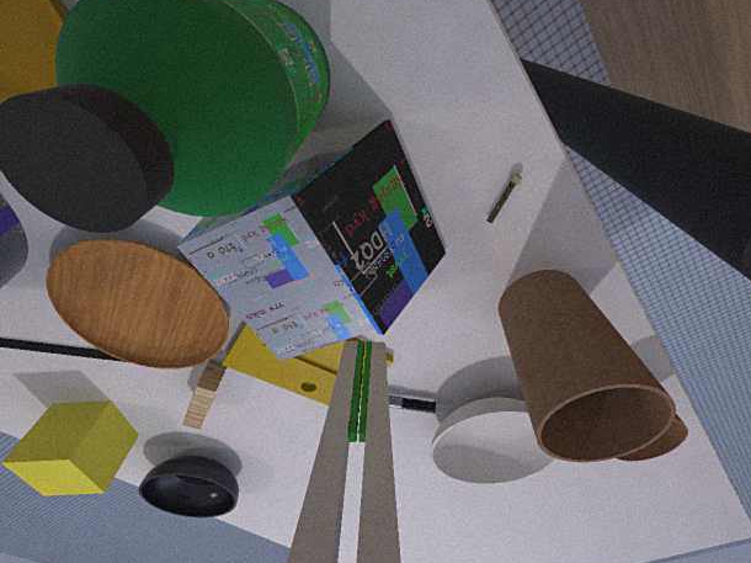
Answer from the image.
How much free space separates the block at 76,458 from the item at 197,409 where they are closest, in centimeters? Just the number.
8.7

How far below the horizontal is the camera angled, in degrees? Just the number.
54

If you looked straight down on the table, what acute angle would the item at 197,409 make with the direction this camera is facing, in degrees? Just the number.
25

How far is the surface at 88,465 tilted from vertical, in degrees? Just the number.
0

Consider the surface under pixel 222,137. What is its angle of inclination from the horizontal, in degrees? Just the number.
56

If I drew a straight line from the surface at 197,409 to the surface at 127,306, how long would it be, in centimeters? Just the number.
11.1

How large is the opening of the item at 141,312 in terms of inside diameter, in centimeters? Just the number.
13.0

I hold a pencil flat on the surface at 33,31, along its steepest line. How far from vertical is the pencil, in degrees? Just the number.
90

